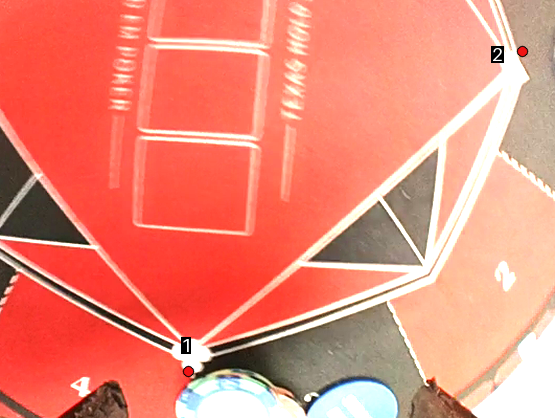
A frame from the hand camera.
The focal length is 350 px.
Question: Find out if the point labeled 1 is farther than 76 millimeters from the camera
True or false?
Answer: True.

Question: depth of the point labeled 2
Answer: Around 140 millimeters.

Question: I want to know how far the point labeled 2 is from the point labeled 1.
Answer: Around 227 millimeters.

